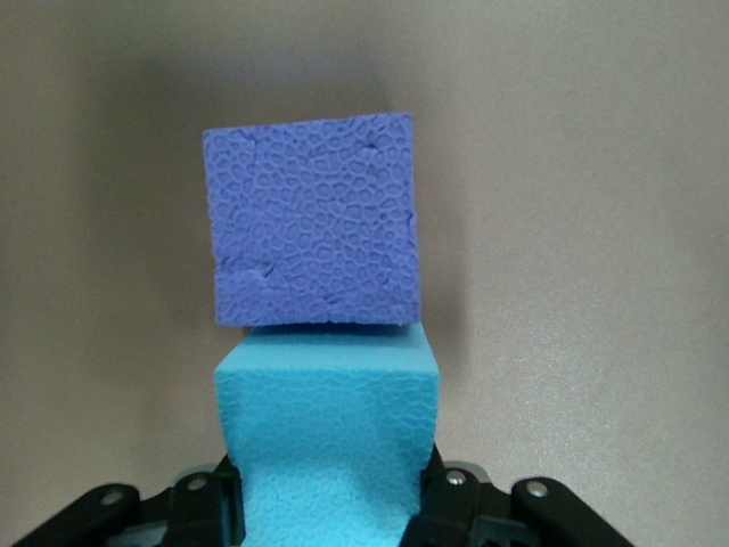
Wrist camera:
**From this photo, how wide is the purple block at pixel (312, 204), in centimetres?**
~6.0 cm

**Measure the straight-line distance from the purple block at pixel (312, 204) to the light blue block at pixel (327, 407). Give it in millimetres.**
~56 mm

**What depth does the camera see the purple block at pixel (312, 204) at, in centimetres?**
~12.6 cm

